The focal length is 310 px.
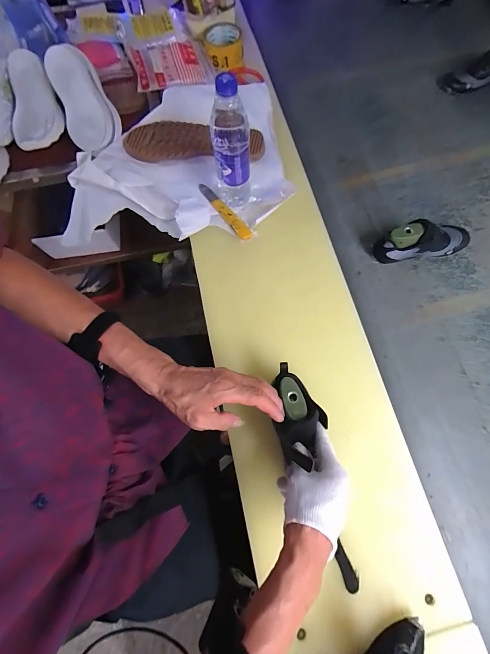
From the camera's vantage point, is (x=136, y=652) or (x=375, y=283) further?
(x=136, y=652)

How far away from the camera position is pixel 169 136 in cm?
64.4

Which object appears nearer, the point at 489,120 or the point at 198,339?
the point at 198,339

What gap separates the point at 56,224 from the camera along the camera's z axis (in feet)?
2.967

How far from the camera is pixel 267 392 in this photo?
0.402 m

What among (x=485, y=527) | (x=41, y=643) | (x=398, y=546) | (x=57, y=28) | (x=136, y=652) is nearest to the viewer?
(x=41, y=643)

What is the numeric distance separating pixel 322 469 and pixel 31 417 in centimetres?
30.9

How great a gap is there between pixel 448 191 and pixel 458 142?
224 millimetres

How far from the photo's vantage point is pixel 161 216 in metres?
0.617

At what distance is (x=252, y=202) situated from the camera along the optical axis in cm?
61.9

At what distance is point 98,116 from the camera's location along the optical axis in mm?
651

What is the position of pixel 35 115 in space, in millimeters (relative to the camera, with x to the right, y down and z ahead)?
(-422, -429, 644)

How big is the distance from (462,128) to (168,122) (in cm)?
76.9

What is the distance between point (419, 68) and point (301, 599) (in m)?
1.150

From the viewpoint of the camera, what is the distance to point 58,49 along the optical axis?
2.091 feet

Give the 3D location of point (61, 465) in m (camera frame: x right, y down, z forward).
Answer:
(-0.174, 0.131, 0.301)

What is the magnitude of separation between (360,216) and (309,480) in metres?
0.566

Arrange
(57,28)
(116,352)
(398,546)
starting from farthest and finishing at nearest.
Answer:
1. (57,28)
2. (398,546)
3. (116,352)

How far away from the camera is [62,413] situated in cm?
32.0

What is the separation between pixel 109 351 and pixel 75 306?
2.77 inches

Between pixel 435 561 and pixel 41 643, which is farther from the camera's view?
pixel 435 561

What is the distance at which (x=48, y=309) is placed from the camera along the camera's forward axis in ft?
1.231

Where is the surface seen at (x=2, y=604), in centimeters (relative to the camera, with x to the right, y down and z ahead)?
(-17.1, 19.6, 22.6)
